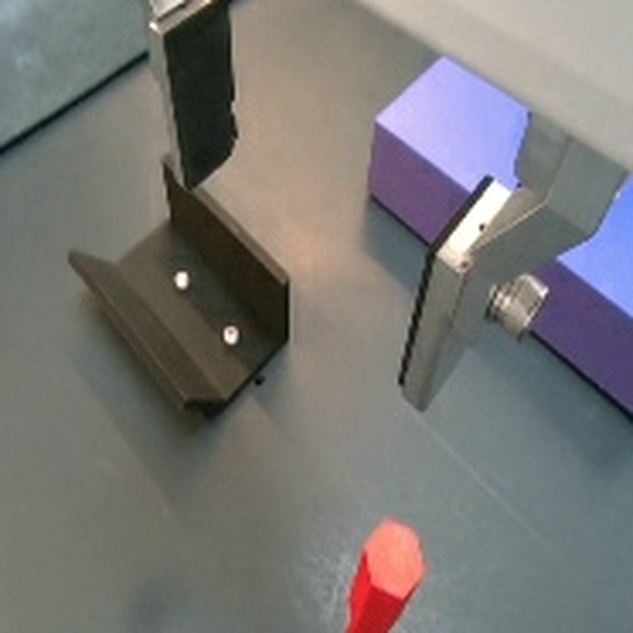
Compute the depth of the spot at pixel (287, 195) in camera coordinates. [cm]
42.2 centimeters
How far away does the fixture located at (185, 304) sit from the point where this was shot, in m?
0.359 meters
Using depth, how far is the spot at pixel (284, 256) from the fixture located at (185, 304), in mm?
78 millimeters
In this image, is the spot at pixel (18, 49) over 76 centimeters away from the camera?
no
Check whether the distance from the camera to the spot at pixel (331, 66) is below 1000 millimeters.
yes
